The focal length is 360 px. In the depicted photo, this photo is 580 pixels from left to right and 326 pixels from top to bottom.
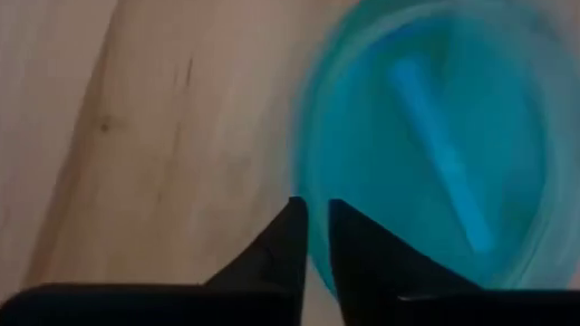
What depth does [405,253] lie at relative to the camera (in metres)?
0.071

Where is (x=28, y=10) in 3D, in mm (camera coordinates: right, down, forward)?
(-88, -51, 120)

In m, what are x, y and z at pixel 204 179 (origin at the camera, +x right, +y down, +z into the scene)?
(-0.032, 0.006, 0.135)

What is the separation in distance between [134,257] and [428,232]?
118mm

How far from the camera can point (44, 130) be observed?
4.74 inches

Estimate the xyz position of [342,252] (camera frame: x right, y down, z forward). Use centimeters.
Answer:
(1.3, 2.2, 8.7)

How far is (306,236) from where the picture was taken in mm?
82

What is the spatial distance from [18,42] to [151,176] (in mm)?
62

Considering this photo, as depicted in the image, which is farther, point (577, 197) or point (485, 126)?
point (577, 197)

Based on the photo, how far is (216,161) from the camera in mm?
137

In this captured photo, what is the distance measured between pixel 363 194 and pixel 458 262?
5.6 cm

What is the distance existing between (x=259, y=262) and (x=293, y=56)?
102mm

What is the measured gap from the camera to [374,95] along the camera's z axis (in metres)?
0.153

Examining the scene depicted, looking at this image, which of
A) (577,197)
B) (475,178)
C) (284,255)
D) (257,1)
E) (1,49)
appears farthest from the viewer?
(577,197)

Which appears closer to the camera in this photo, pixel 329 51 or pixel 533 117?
pixel 329 51

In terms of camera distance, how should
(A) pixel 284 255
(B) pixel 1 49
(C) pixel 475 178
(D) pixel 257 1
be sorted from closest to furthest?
(A) pixel 284 255, (B) pixel 1 49, (D) pixel 257 1, (C) pixel 475 178

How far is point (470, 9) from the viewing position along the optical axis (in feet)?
0.560

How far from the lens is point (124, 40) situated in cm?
12.9

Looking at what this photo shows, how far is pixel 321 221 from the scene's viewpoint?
14.3 centimetres

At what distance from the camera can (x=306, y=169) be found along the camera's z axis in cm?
14.4

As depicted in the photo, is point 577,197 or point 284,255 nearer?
point 284,255

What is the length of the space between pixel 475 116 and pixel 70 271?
0.176m
